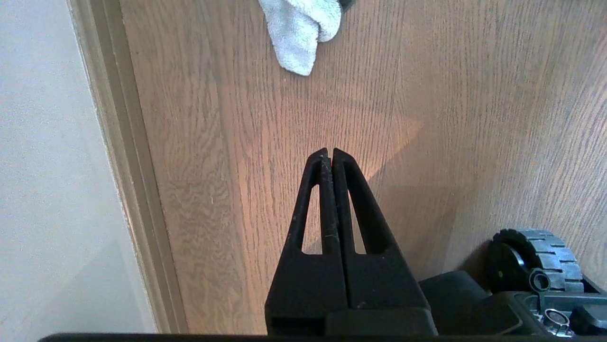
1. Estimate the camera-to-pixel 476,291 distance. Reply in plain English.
Roughly 17.8 inches.
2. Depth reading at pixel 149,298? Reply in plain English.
The depth is 20.5 inches.
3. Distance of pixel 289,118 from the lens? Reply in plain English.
Close to 18.1 inches.
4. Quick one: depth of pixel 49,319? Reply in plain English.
Maybe 13.2 inches.
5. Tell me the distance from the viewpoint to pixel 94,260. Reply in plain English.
Roughly 15.6 inches from the viewpoint.
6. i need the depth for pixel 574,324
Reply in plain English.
13.4 inches, roughly.
